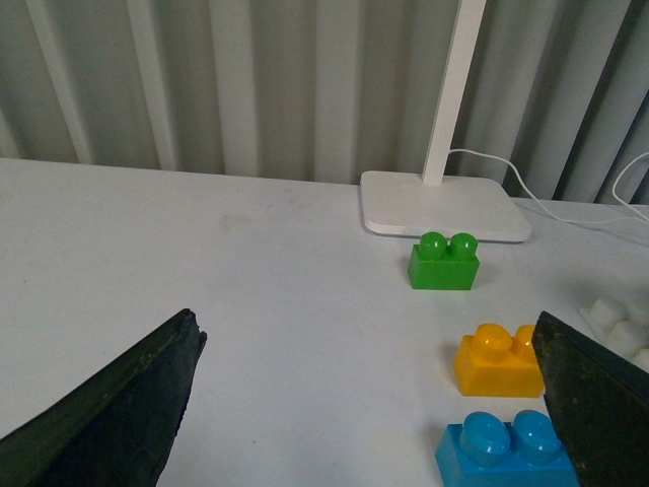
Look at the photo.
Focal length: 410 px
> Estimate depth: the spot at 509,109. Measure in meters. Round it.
About 0.59 m
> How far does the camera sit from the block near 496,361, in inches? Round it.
About 12 in
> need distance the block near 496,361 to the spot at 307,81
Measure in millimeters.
About 492 mm
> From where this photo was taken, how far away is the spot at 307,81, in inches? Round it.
About 24 in
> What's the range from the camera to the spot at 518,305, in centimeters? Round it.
About 41 cm
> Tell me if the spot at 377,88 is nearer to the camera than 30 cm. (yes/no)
No
